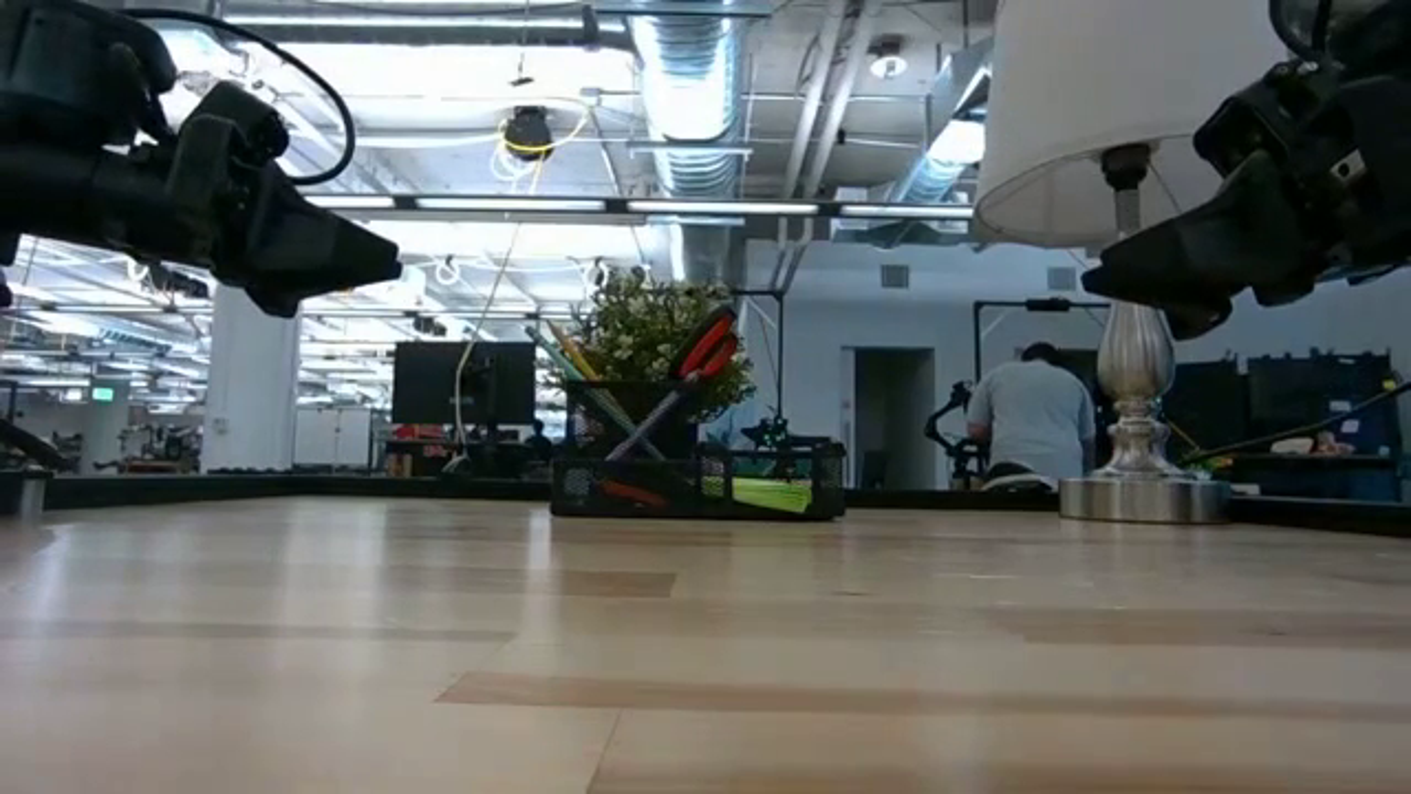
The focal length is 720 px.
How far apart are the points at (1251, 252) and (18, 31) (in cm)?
66.4
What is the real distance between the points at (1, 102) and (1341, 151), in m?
0.68
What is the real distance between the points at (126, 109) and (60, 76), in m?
0.03
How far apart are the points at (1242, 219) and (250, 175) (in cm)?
52.0
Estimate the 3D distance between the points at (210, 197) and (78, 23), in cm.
16.2
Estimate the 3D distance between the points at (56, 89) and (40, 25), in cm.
4.3
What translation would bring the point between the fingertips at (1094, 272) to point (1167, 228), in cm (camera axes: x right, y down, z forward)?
2.3, -1.8, -2.5
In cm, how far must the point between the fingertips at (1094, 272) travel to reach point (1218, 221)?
5.7
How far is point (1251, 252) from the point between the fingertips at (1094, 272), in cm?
6.7
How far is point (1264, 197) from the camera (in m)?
0.34
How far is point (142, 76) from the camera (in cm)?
42.6
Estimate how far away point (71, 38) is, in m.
0.40
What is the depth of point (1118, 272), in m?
0.36
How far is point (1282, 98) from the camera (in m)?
0.36
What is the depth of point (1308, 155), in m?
0.35
